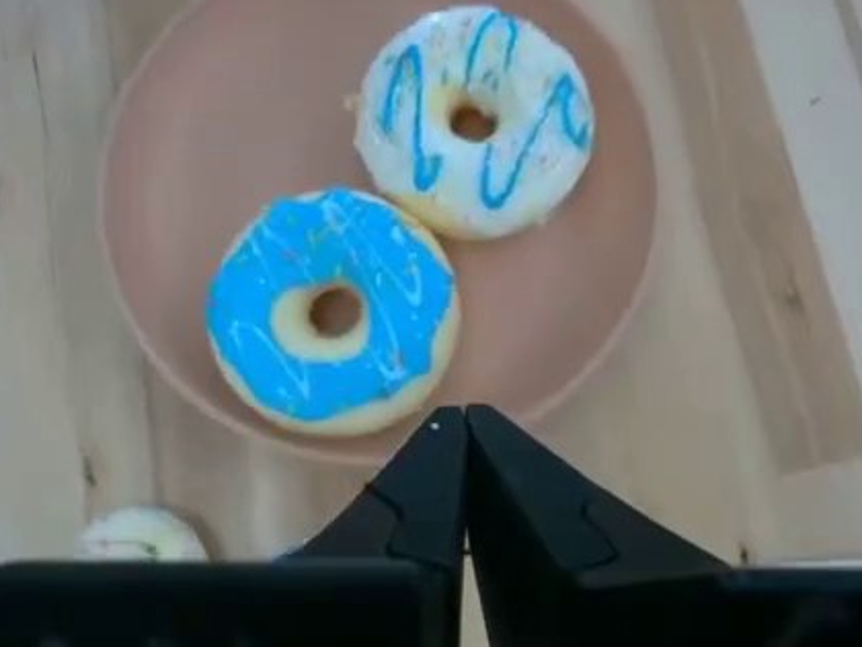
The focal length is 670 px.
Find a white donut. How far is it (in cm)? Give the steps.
Pixel: (473, 60)
Endpoints: (384, 50), (567, 192)
Size in the image = sqrt((567 - 384)^2 + (192 - 50)^2) = 232 px
Actual size: about 7.7 cm
Distance = focal length * actual size / size in the image = 670 * 7.7 / 232 = 22.2 cm
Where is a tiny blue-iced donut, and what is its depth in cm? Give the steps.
Pixel: (331, 309)
Endpoints: (269, 419), (399, 210)
Size in the image = sqrt((399 - 269)^2 + (419 - 210)^2) = 246 px
Actual size: about 7.7 cm
Distance = focal length * actual size / size in the image = 670 * 7.7 / 246 = 21.0 cm
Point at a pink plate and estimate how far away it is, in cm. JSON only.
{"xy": [230, 134], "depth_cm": 24.7}
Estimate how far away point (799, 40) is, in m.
0.256
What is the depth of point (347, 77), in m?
0.252
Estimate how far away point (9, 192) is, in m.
0.256
